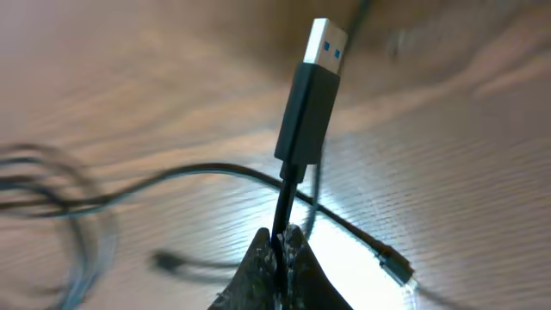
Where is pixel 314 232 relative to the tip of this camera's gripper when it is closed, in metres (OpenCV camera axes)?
(0.030, 0.021, 0.102)

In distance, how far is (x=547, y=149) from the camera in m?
0.163

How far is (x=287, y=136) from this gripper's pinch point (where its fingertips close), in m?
0.042

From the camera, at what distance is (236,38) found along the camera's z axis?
17.9 centimetres

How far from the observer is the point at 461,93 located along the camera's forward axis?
165mm

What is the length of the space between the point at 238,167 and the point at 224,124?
1.23 inches

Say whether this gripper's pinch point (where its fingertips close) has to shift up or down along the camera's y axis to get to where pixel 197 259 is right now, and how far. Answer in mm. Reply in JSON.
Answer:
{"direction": "down", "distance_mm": 48}

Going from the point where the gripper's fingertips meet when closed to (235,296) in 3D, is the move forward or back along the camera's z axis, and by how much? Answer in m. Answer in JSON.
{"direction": "back", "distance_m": 0.038}

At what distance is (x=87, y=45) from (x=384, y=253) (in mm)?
254

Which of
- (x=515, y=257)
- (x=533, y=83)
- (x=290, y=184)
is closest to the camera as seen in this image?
(x=290, y=184)

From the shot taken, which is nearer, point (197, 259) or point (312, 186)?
point (312, 186)

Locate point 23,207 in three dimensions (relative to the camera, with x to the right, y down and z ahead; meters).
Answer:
(-0.210, 0.045, 0.233)

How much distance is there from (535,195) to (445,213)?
0.051 meters

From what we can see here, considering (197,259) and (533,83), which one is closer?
(533,83)

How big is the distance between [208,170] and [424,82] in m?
0.151

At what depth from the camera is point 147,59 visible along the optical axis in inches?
7.53

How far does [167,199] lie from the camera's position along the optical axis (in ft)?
0.689

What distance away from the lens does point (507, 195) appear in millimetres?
172

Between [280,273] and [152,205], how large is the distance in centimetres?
17.4

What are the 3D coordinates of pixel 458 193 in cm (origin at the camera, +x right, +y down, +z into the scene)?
(11.8, 2.5, 17.6)

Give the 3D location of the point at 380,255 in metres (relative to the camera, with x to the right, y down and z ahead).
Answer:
(0.074, 0.070, 0.193)

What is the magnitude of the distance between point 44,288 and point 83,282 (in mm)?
42

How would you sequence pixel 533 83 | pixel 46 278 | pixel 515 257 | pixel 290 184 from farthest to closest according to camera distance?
pixel 46 278
pixel 515 257
pixel 533 83
pixel 290 184

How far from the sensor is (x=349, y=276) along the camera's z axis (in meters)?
0.199

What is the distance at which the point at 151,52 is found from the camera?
190mm

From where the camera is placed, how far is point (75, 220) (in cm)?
22.7

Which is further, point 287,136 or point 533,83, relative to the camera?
point 533,83
